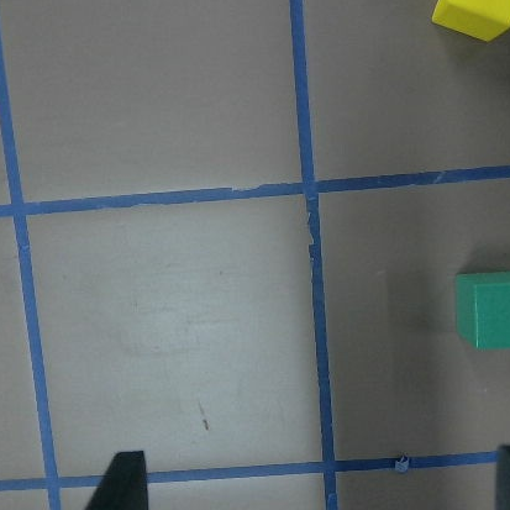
**I need to center on the green cube located at (498, 309). Shift left or right? Answer in a sentence.**
With respect to the fingers, the green cube located at (498, 309) is located on the right.

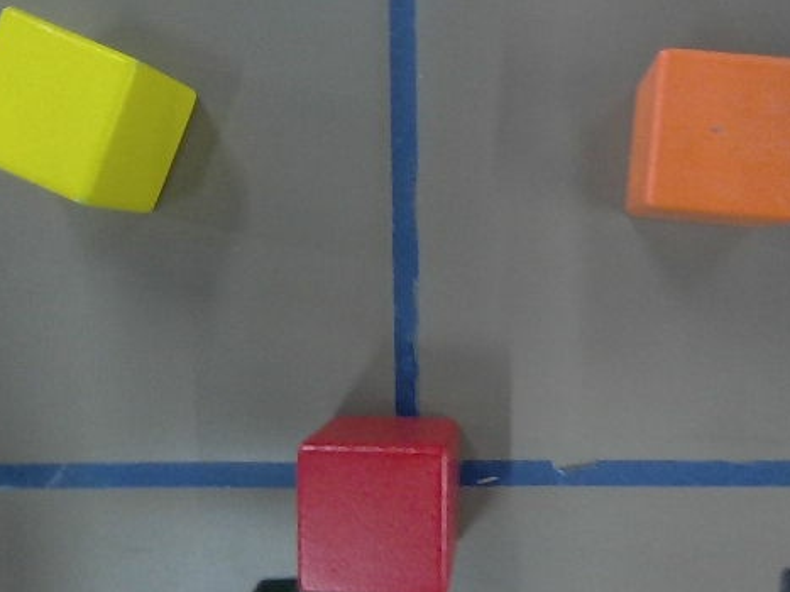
**I need to center on the red block located at (376, 504). Shift left or right? Answer in a sentence.**
With respect to the fingers, the red block located at (376, 504) is located on the left.

